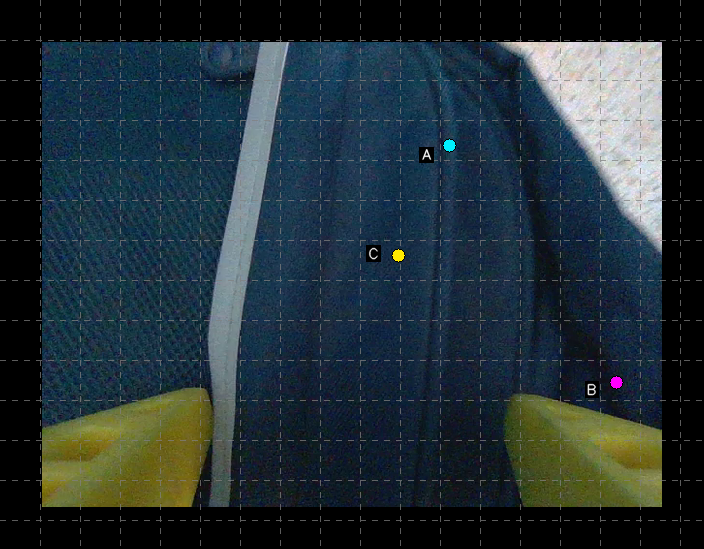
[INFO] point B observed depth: 10 centimeters
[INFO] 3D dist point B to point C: 7 centimeters
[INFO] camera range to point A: 11 centimeters
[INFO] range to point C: 10 centimeters
